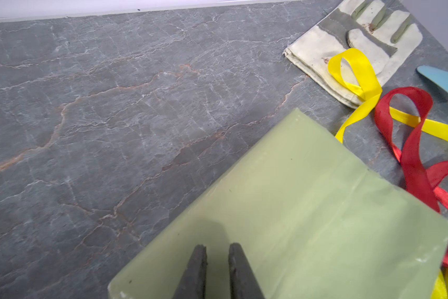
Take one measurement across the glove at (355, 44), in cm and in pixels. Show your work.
Physical size ≈ 14.5 cm
Edge pixels: (329, 13), (386, 81)
Size in pixels = √((386 − 329)² + (81 − 13)²) = 89 px
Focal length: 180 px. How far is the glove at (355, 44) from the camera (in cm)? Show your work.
Distance from the camera = focal length × physical size ÷ size in pixels = 180 × 14.5 ÷ 89 = 29.3 cm
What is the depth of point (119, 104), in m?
0.197
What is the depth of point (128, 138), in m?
0.184
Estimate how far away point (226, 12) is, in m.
0.279
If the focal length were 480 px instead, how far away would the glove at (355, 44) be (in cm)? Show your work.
Distance from the camera = focal length × physical size ÷ size in pixels = 480 × 14.5 ÷ 89 = 78.2 cm
